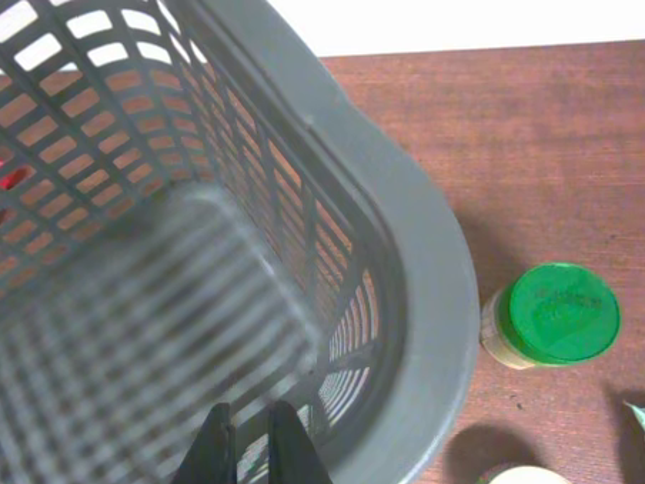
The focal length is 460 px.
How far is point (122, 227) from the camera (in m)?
0.443
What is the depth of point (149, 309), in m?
0.416
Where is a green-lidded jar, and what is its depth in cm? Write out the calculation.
Location: (552, 314)
Endpoints: (545, 265), (553, 364)
Size in pixels = √((553 − 545)² + (364 − 265)²) = 99 px
Actual size ≈ 6.5 cm
Distance from the camera = focal length × actual size / size in pixels = 460 × 6.5 / 99 = 30.2 cm
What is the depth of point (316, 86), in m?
0.159
